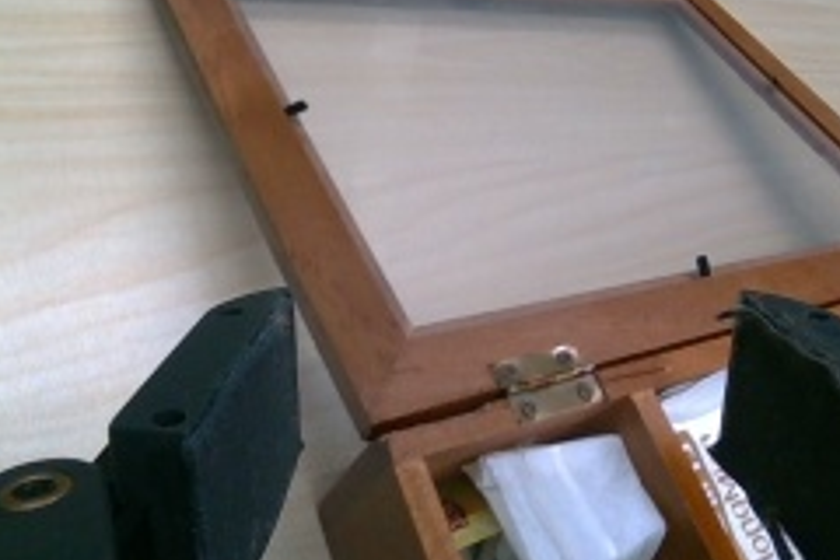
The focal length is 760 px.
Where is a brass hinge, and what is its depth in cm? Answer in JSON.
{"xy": [547, 379], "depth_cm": 16.8}
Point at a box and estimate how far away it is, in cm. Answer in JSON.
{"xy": [428, 78], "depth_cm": 28.1}
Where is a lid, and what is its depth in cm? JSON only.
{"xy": [547, 162], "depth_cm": 28.4}
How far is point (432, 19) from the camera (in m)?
0.297
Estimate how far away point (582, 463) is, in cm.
17.0
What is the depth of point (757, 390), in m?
0.090
